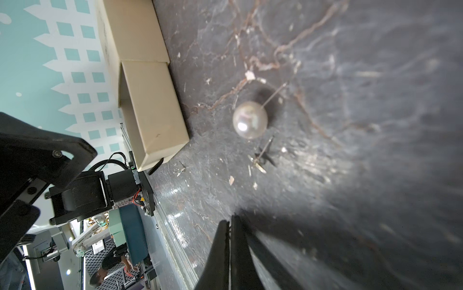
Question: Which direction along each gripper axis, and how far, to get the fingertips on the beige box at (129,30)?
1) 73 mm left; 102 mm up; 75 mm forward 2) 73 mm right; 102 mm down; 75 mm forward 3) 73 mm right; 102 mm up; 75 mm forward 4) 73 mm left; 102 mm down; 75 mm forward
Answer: 1

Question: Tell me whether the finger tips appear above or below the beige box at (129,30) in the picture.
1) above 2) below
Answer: 2

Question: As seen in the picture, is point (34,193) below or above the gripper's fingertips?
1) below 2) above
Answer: 2

